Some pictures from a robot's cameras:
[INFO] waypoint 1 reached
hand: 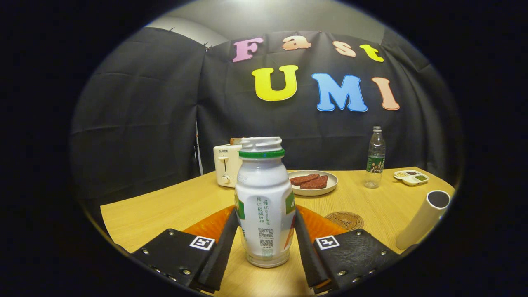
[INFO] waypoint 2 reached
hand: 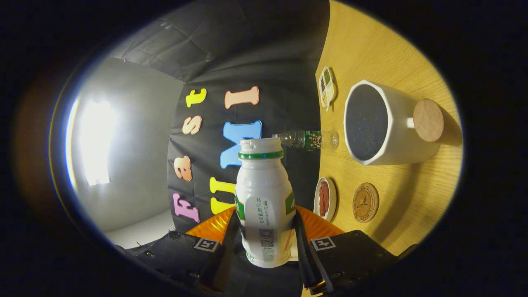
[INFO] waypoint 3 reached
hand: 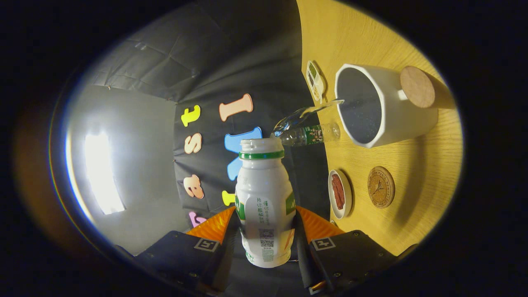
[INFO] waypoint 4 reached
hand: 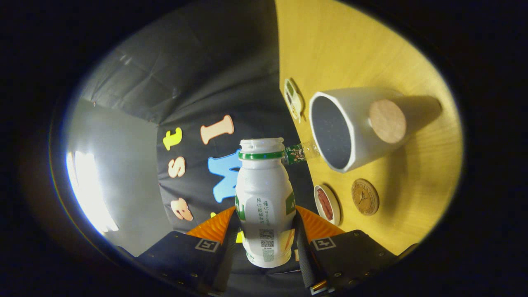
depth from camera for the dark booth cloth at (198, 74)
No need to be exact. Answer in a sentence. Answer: From the lens, the dark booth cloth at (198, 74) is about 74 cm away.
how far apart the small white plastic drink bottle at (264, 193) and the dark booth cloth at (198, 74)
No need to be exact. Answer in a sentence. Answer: The small white plastic drink bottle at (264, 193) and the dark booth cloth at (198, 74) are 109 cm apart.
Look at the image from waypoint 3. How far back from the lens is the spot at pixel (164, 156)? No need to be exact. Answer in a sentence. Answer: The spot at pixel (164, 156) lies at roughly 113 cm from the camera.
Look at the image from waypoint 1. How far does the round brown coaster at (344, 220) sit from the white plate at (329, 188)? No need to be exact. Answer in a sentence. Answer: The segment joining the white plate at (329, 188) and the round brown coaster at (344, 220) has a length of 12 cm.
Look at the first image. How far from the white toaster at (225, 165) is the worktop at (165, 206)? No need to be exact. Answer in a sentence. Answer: distance from the worktop at (165, 206) to the white toaster at (225, 165) is roughly 24 cm
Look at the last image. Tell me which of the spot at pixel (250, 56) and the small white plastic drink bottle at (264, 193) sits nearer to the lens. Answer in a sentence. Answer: Looking at the spot at pixel (250, 56) and the small white plastic drink bottle at (264, 193), the camera sits closer to the small white plastic drink bottle at (264, 193).
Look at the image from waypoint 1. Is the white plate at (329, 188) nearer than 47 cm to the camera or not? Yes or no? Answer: Yes.
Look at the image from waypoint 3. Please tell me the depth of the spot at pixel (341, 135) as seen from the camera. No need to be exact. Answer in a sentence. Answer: The camera depth at the spot at pixel (341, 135) is 35 cm.
